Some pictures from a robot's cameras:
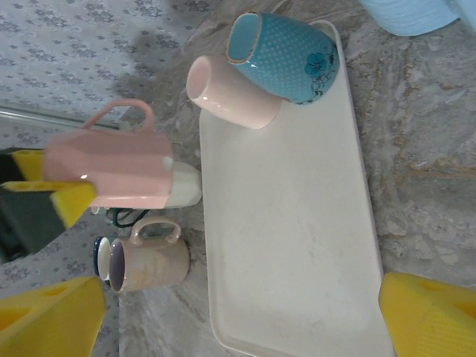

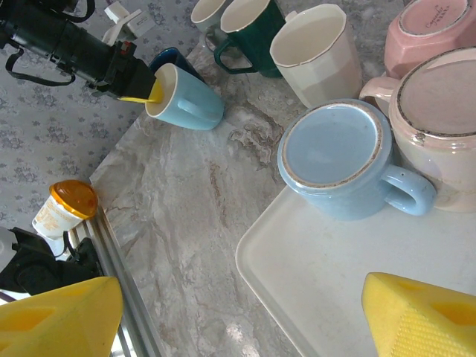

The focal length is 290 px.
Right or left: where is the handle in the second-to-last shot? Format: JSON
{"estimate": "left"}
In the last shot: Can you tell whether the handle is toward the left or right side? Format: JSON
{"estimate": "right"}
